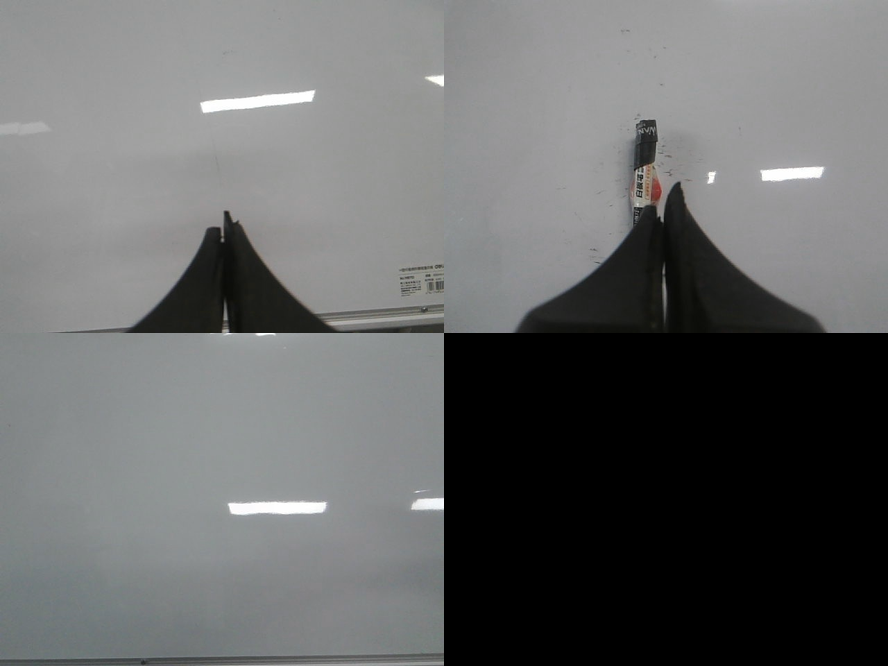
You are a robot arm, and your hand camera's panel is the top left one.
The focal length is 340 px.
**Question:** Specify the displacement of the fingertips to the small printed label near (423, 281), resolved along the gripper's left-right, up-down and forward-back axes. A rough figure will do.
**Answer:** Go 179 millimetres to the right, 142 millimetres down and 155 millimetres forward.

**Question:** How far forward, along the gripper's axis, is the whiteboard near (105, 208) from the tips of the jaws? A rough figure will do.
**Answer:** 185 millimetres in the pointing direction.

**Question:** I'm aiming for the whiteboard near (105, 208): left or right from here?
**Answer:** Left, judging by the image.

